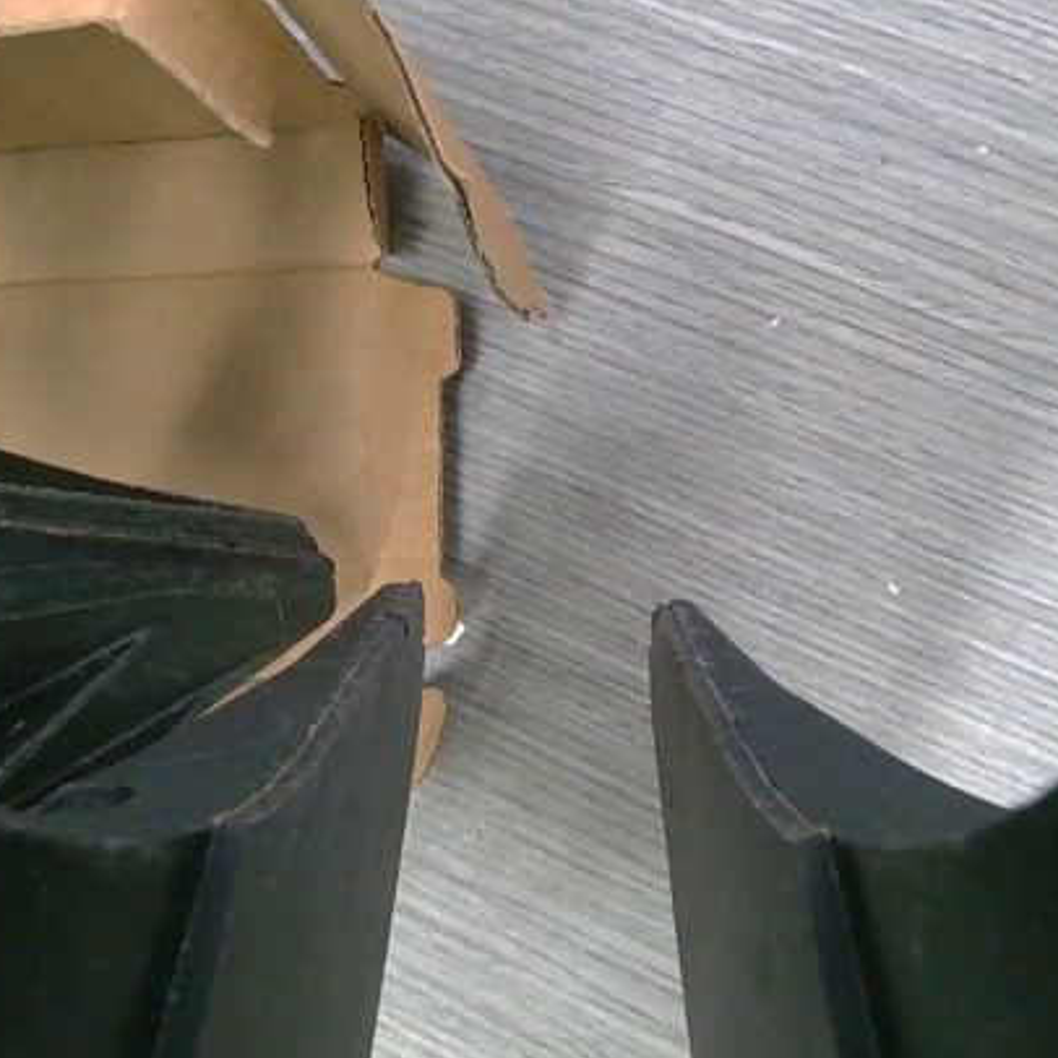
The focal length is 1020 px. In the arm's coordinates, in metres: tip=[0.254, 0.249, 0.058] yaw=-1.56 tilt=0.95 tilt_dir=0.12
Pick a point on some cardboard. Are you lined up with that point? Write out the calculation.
Cardboard: at (69, 194)
Where the gripper would land if it went straight down: (569, 606)
Offset right in the image ≈ -0.103 m
Offset up in the image ≈ 0.082 m
Image right, in the arm's axes = (cos(yaw), sin(yaw)) = (cos(-1.56), sin(-1.56)) = (0.011, -1.000)
Image up, in the arm's axes = (-sin(yaw), cos(yaw)) = (1.000, 0.011)
Move = offset right × image right + offset up × image up = -0.103 × (0.011, -1.000) + 0.082 × (1.000, 0.011) = (0.081, 0.104) m
Target = tip + move = (0.254, 0.249) + (0.081, 0.104) = (0.335, 0.353) m
Distance to move = √(0.081² + 0.104²) = 0.132 m
Lined up (within 0.02 m)? 0.132 ≥ 0.02, so no
